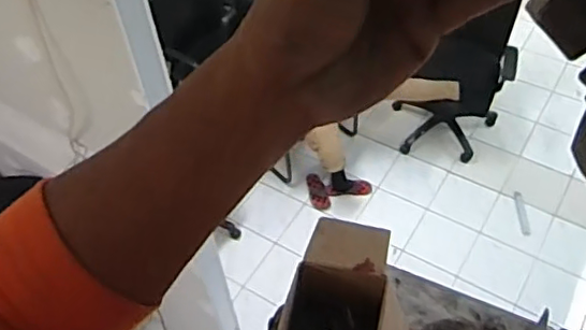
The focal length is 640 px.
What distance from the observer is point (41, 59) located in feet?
6.073

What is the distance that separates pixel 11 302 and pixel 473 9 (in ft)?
0.920

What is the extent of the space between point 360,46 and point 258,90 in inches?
2.04

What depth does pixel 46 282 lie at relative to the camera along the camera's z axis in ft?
1.119

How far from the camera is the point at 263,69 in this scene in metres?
0.295

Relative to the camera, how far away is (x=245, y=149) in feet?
1.059

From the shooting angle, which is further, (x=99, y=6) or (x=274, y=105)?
(x=99, y=6)

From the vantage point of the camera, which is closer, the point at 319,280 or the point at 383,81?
the point at 383,81

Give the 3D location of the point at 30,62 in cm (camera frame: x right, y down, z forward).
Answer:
(-78.8, -30.7, 189.9)

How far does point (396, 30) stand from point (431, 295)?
469 millimetres

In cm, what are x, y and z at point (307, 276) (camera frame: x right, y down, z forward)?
(1.4, 10.9, 63.8)

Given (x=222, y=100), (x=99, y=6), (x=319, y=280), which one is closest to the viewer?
(x=222, y=100)

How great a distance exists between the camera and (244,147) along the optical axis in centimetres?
32.1

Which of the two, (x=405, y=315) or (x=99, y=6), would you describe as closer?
(x=405, y=315)

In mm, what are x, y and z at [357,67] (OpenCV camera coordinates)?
(30, -46, 297)

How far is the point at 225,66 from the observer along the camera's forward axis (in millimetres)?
303

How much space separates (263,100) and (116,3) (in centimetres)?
125.1

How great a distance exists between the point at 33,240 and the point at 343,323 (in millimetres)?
410

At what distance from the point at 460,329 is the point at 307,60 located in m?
0.450

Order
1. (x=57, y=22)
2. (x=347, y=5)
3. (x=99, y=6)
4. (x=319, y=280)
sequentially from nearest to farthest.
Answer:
(x=347, y=5) → (x=319, y=280) → (x=99, y=6) → (x=57, y=22)

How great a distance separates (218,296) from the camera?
2.743 metres

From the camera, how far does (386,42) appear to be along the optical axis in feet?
0.979

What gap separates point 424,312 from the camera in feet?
2.289
